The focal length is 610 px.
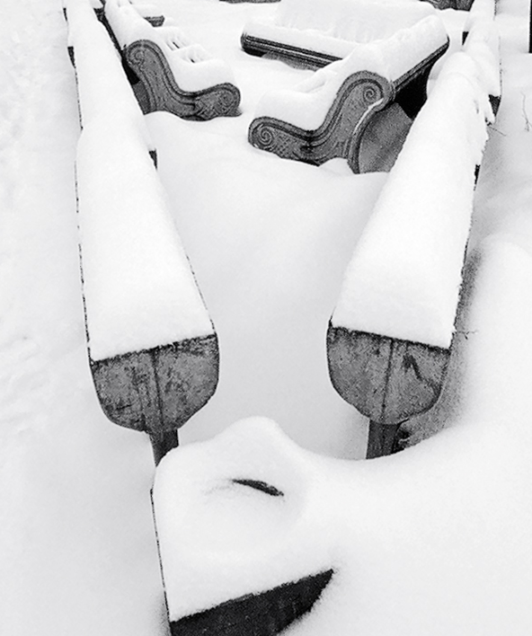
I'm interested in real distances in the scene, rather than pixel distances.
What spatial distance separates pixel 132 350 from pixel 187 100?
3979 millimetres

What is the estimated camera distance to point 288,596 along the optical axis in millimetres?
1373

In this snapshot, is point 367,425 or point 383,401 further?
point 367,425

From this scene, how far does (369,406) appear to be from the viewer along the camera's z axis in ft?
5.26

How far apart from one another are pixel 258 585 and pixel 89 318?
2.45 ft

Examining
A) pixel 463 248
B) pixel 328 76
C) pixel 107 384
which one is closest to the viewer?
pixel 107 384

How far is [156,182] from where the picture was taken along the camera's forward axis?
228 cm

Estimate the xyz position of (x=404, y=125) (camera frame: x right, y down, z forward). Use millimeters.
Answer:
(1238, -1719, 5374)

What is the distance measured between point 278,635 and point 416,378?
669mm

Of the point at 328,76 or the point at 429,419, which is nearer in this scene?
the point at 429,419

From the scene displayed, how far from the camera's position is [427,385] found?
1.53 m

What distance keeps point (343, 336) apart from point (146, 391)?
0.51m

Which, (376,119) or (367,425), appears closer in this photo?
(367,425)

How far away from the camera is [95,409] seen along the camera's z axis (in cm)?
250

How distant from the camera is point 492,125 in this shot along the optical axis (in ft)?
14.9

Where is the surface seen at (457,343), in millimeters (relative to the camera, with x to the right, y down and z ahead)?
(631, 84, 2023)

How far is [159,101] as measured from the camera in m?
5.09

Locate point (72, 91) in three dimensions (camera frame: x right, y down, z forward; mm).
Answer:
(-2144, -2510, 6672)

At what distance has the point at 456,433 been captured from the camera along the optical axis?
1.62 metres

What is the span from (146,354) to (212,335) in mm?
168

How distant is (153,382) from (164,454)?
1.11 ft

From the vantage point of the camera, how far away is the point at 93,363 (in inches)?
58.7

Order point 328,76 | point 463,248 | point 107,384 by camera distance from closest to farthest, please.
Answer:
1. point 107,384
2. point 463,248
3. point 328,76
